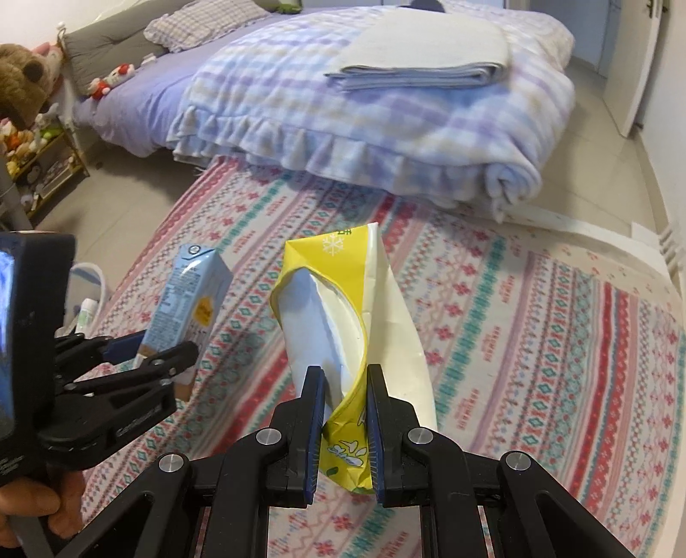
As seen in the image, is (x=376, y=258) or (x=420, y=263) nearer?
(x=376, y=258)

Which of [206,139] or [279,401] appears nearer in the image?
[279,401]

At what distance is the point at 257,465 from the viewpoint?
2.41 inches

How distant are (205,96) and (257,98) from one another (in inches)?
5.19

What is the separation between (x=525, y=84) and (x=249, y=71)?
0.396m

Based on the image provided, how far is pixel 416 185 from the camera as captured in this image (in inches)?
13.35

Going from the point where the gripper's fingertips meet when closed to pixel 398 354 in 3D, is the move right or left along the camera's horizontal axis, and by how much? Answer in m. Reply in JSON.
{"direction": "right", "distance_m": 0.024}

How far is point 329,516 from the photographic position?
0.184m

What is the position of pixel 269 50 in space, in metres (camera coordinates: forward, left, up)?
(0.365, 0.119, 0.384)

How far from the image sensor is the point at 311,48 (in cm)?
33.7

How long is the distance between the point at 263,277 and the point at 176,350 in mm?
171

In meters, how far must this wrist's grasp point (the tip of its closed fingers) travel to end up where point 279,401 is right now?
0.149

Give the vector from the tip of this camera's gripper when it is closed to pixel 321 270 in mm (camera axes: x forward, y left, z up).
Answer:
(3, 10, 42)

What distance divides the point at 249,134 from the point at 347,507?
18.73 inches

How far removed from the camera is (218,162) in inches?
19.01

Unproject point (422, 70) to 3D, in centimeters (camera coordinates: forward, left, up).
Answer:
(25.4, -8.8, 23.3)

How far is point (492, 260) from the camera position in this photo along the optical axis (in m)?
0.308

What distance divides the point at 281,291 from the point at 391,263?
0.647ft

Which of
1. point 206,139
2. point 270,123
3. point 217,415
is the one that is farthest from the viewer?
point 206,139

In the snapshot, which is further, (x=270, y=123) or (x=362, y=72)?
(x=270, y=123)

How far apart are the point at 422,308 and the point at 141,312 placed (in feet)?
1.110

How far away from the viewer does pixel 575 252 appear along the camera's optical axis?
0.975 feet

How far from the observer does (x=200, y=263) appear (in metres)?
0.202

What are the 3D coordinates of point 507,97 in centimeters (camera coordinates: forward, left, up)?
(22.5, -17.1, 19.2)

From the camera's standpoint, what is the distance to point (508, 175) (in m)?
0.251

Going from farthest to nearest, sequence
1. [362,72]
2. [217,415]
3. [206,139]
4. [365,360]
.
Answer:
[206,139] → [362,72] → [217,415] → [365,360]

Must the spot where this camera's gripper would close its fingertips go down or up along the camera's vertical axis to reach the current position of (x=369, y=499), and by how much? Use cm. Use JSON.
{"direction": "down", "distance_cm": 13.5}
